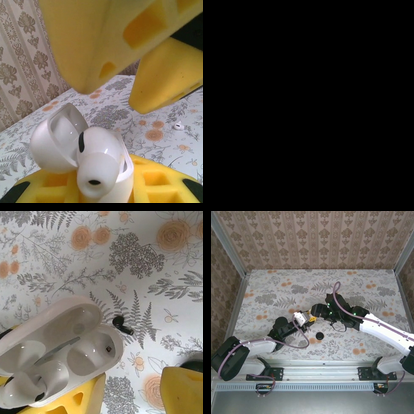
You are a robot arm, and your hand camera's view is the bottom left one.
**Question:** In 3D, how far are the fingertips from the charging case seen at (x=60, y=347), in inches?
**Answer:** 0.9 in

